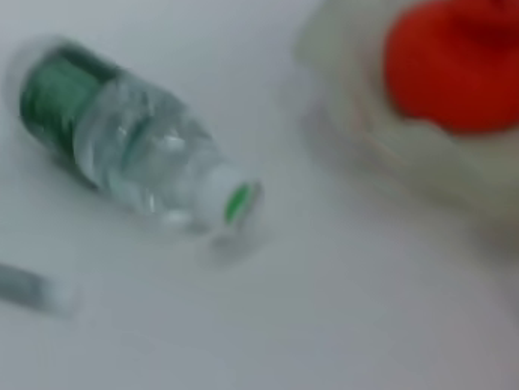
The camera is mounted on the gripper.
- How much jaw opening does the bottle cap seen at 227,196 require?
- 2.8 cm
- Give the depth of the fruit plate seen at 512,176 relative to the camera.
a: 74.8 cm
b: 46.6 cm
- b
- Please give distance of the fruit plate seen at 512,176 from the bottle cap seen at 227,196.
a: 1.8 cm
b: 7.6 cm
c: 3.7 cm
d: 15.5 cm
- d
